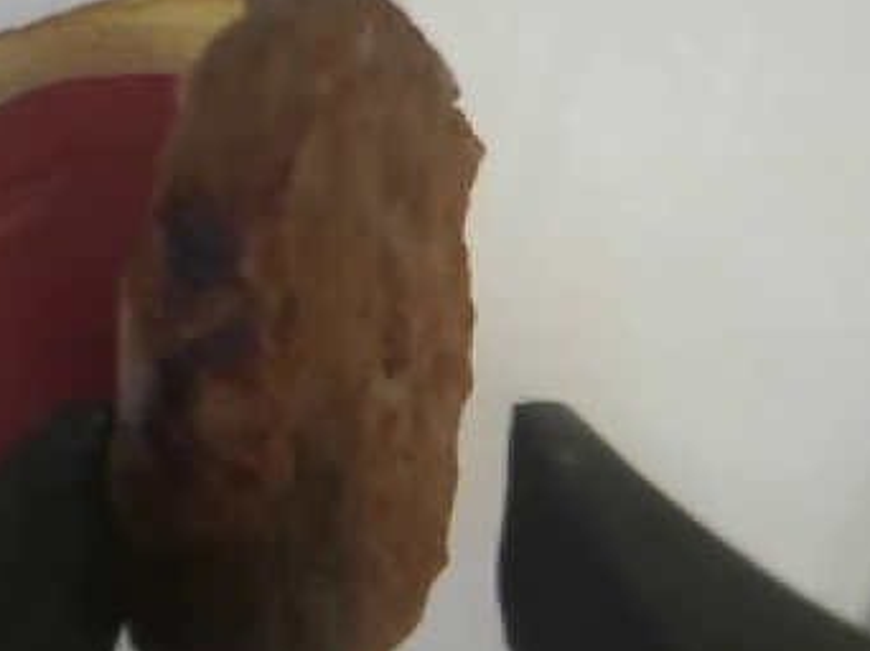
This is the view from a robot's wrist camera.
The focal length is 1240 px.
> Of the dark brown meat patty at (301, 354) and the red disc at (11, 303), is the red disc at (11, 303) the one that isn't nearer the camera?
yes
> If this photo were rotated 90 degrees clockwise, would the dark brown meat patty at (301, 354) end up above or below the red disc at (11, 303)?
below
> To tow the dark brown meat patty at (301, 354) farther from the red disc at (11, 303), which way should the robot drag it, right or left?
right
